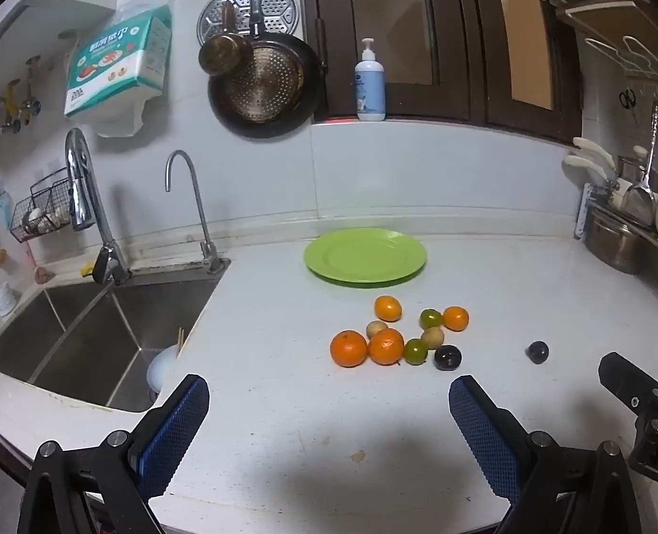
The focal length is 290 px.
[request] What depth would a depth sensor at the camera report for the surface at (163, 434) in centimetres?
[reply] 6.5 cm.
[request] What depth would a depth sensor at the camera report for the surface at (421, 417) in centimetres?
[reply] 23.9 cm.
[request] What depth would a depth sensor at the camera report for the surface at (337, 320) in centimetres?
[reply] 38.0 cm.
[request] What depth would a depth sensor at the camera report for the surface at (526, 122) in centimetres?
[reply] 55.1 cm.
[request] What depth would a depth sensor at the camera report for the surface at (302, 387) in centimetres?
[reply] 28.4 cm.
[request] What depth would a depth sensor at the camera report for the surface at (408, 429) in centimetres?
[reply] 22.8 cm.
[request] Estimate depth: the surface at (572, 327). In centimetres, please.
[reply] 31.5 cm.
